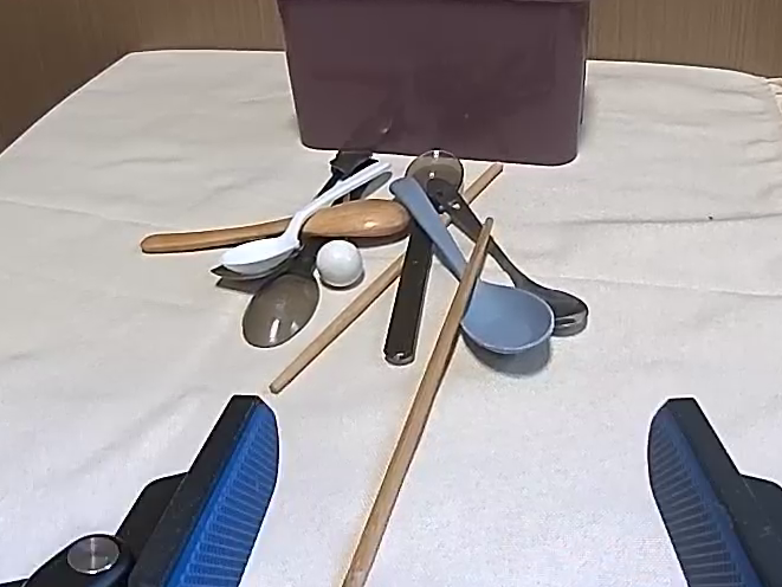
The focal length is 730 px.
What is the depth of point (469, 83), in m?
0.418
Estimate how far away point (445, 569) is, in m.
0.211
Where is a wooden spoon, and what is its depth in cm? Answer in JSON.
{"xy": [375, 215], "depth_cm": 36.8}
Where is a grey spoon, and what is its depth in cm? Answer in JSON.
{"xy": [506, 323], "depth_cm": 30.2}
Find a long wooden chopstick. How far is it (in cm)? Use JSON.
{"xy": [479, 253], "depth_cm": 34.4}
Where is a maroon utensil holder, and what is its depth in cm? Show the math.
Position in the image: (407, 56)
Endpoints: (287, 54), (585, 63)
Size in pixels = sqrt((585 - 287)^2 + (63 - 54)^2) = 298 px
Real size ≈ 18.0 cm
Distance = focal length * real size / size in pixels = 730 * 18.0 / 298 = 44.1 cm
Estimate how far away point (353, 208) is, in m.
0.371
